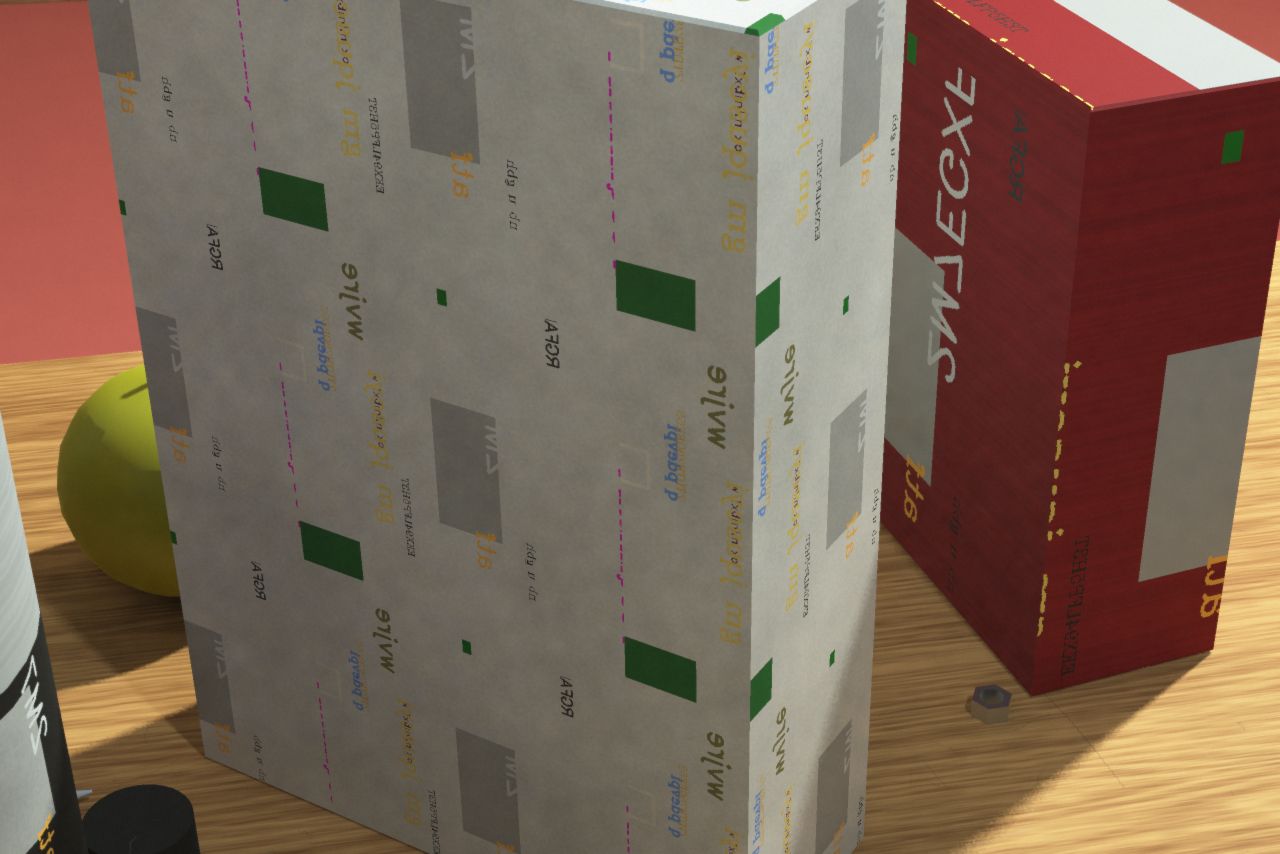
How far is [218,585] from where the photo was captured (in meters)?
0.504

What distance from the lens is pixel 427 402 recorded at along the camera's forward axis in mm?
437

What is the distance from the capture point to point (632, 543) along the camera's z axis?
423mm

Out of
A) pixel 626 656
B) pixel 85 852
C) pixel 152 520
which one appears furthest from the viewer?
pixel 152 520

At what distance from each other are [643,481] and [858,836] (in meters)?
0.138

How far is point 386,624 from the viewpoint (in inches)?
18.77

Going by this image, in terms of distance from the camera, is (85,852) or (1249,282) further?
(1249,282)

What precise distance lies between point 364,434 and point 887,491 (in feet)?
0.707

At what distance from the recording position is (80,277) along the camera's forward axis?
238.4 cm

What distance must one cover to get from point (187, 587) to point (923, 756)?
0.625 ft

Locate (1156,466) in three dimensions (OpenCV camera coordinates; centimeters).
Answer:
(13.1, 1.0, 53.2)

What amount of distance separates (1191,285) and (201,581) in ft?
0.820

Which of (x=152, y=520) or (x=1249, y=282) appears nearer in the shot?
(x=1249, y=282)

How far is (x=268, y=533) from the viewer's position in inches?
19.09

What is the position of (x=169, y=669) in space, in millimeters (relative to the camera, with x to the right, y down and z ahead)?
(-129, 66, 574)

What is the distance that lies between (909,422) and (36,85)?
2.522 meters

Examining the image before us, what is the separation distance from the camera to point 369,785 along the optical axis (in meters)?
0.508

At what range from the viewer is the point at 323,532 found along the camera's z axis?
47.4 centimetres

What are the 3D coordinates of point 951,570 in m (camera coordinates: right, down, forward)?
(0.088, 0.040, 0.589)

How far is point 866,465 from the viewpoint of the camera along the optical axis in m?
0.448

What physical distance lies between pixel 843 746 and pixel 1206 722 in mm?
121

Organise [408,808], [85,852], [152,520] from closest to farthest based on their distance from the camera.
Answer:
1. [85,852]
2. [408,808]
3. [152,520]

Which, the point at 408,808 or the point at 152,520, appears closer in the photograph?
the point at 408,808
